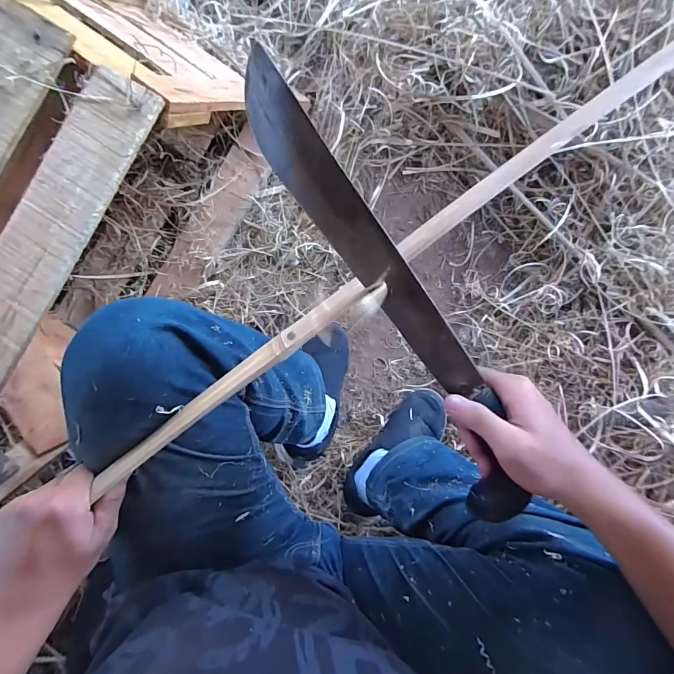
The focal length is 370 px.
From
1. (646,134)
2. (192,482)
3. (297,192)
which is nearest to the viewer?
(297,192)

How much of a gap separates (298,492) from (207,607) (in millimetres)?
346

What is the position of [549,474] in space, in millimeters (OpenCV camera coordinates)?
(145, 94, 255)

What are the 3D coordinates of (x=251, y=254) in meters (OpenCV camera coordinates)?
(-0.159, -0.154, 0.692)

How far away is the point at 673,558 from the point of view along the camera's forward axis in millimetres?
245

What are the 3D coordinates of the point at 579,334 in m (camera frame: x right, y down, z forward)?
(0.421, -0.005, 0.648)

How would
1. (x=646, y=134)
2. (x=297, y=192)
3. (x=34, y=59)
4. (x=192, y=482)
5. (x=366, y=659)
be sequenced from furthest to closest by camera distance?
(x=646, y=134) > (x=34, y=59) > (x=192, y=482) > (x=366, y=659) > (x=297, y=192)

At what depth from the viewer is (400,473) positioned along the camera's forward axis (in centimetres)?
57.0

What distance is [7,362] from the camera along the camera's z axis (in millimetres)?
380

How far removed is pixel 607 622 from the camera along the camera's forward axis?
298 millimetres

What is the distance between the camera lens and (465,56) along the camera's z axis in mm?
597

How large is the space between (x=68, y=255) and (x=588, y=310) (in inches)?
29.48

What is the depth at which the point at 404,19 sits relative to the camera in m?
0.61

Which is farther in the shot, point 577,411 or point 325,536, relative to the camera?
point 577,411

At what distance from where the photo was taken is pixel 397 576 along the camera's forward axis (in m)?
0.41

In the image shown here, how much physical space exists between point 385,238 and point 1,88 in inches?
17.05

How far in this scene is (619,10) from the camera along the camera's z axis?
0.59 metres

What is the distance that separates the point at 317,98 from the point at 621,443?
2.484ft

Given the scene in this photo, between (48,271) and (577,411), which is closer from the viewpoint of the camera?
(48,271)

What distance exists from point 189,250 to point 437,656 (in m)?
0.65

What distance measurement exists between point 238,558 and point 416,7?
83.4 centimetres

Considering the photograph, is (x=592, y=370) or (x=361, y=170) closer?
(x=592, y=370)

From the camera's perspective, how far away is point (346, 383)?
0.73 m
